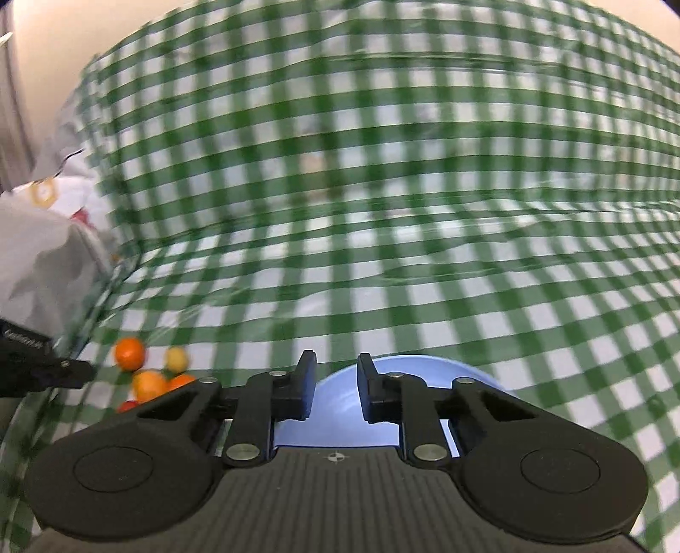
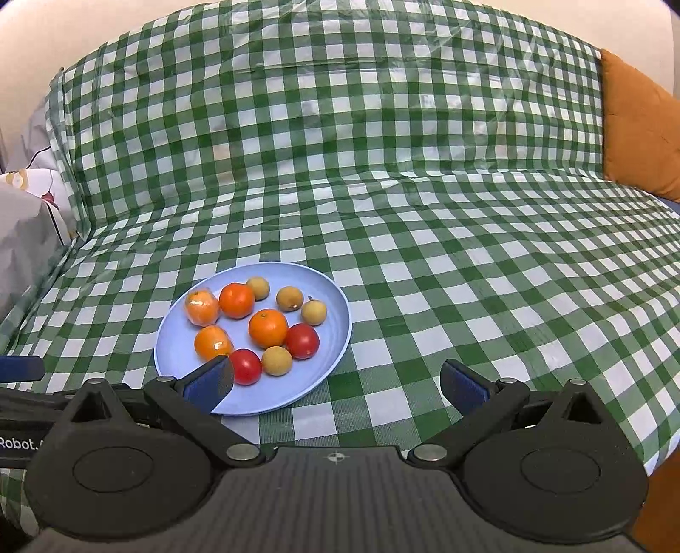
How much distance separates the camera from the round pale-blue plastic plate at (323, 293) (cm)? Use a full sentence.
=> Looking through the camera, the round pale-blue plastic plate at (323, 293) is about 32.7 centimeters away.
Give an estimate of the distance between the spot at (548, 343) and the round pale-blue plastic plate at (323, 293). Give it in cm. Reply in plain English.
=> Straight-line distance, the spot at (548, 343) to the round pale-blue plastic plate at (323, 293): 24.2 centimeters.
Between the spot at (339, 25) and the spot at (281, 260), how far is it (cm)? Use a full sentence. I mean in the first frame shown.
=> Going straight from the spot at (281, 260) to the spot at (339, 25) covers 34.3 centimeters.
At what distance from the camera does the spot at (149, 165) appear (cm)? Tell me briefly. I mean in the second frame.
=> The spot at (149, 165) is at a depth of 51.4 centimeters.
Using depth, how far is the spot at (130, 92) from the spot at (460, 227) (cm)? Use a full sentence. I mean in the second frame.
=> As the crow flies, the spot at (130, 92) to the spot at (460, 227) is 65.7 centimeters.
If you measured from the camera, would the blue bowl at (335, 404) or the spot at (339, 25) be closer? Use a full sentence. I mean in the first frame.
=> In the depth comparison of the blue bowl at (335, 404) and the spot at (339, 25), the closer one is the blue bowl at (335, 404).
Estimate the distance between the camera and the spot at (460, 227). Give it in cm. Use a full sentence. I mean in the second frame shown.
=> Seen from the camera, the spot at (460, 227) lies at a depth of 43.6 centimeters.
